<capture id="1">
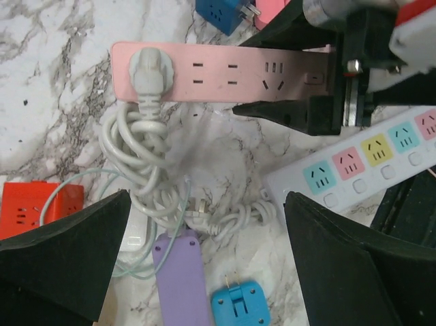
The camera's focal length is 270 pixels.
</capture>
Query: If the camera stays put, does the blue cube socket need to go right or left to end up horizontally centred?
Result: left
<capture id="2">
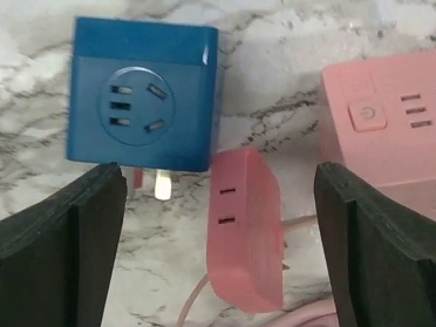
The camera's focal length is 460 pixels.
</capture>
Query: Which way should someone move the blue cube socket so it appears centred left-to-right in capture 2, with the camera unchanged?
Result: right
